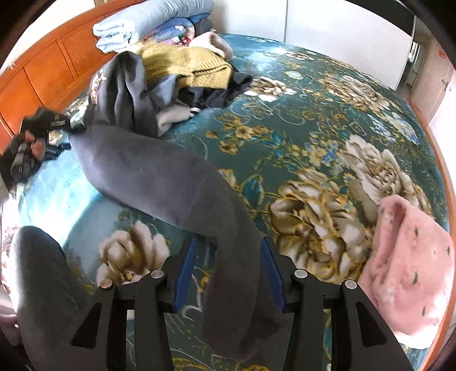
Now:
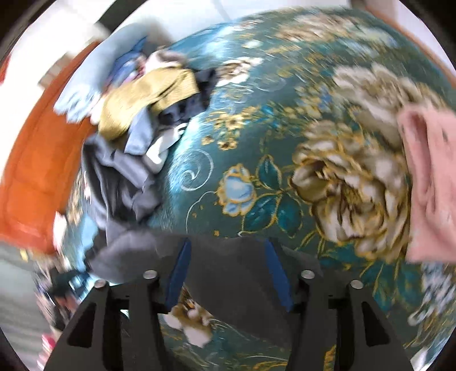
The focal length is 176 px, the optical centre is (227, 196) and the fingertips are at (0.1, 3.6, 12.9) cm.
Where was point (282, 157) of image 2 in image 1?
[270, 184]
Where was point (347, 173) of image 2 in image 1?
[319, 223]
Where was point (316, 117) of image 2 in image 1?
[315, 166]
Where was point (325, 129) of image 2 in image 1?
[317, 178]
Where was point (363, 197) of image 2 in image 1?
[324, 248]
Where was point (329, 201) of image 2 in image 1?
[294, 238]
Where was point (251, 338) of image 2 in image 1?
[176, 330]
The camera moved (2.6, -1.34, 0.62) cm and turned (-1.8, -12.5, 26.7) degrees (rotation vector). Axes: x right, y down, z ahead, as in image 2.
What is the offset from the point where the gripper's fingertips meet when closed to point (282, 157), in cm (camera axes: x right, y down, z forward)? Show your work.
Same point in image 1: (270, 184)
Lens distortion: too large to triangulate
Estimated depth ≈ 25.9 cm
Right of the camera ≈ 8.5 cm
Down from the camera ≈ -6.0 cm
Offset = (right, down, depth) - fingertips = (8.5, -6.0, 25.9) - (0.1, 3.6, 12.9) = (8.4, -9.6, 13.0) cm
Would the fingertips close on that exact spot? no
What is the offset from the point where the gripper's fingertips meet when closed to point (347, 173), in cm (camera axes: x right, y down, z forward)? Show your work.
Same point in image 1: (319, 223)
Lens distortion: too large to triangulate
Estimated depth ≈ 20.3 cm
Right of the camera ≈ 16.9 cm
Down from the camera ≈ -3.3 cm
Offset = (right, down, depth) - fingertips = (16.9, -3.3, 20.3) - (0.1, 3.6, 12.9) = (16.8, -6.9, 7.4) cm
Would the fingertips close on that exact spot? no
